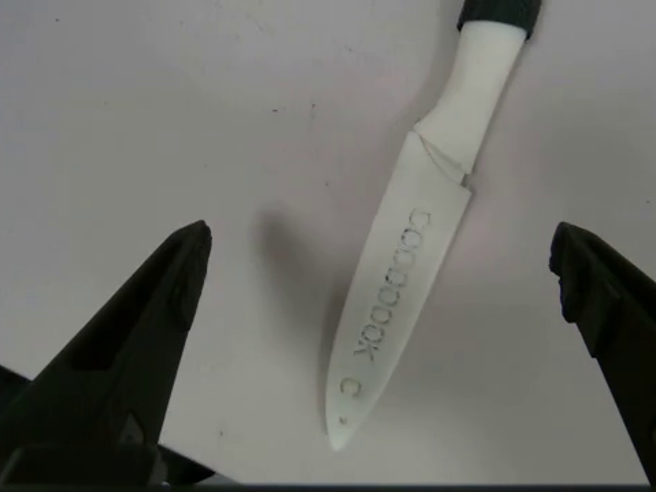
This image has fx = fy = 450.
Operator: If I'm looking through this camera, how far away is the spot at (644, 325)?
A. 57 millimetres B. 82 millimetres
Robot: B. 82 millimetres
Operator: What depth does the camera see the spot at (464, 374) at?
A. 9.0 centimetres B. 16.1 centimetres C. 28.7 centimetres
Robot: B. 16.1 centimetres
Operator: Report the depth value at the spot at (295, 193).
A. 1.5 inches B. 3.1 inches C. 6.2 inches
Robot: C. 6.2 inches
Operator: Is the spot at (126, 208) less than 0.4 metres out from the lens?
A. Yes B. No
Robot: A. Yes
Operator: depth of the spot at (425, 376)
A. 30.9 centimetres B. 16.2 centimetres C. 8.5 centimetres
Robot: B. 16.2 centimetres
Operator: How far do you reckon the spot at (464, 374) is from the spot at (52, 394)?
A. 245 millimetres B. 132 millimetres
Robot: B. 132 millimetres
